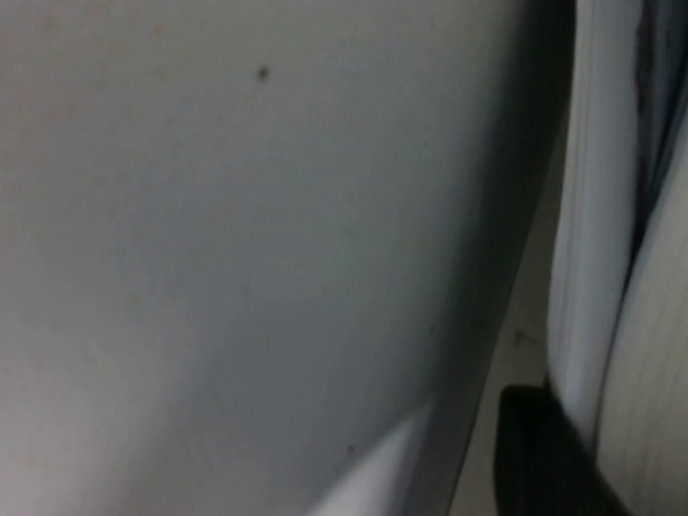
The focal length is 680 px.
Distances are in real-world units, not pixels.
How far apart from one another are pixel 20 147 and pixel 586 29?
77 mm

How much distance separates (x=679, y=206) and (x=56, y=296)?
0.082 meters

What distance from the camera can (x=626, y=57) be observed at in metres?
0.097

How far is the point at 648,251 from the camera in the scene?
99 millimetres

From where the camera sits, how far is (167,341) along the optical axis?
0.081 m

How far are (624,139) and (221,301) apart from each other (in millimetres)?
61

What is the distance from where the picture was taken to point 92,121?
0.066m

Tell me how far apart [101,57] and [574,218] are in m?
0.069

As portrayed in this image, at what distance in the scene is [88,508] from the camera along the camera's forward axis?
3.10 inches

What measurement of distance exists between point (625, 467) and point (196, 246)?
6.9 cm

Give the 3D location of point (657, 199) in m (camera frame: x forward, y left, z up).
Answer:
(0.100, -0.046, 0.009)

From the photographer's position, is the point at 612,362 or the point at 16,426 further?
the point at 612,362

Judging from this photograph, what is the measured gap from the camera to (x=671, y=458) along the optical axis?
0.317 ft

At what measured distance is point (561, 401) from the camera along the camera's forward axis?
102mm

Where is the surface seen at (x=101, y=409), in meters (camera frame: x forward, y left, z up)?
(0.076, 0.027, -0.017)

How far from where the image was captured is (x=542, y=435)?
9.2 centimetres

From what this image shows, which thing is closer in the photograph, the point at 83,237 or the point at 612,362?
the point at 83,237

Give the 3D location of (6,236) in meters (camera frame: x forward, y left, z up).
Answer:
(0.062, 0.031, 0.002)

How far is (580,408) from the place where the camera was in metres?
0.100

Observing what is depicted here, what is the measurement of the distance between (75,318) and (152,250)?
0.011 metres

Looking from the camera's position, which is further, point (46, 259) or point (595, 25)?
point (595, 25)
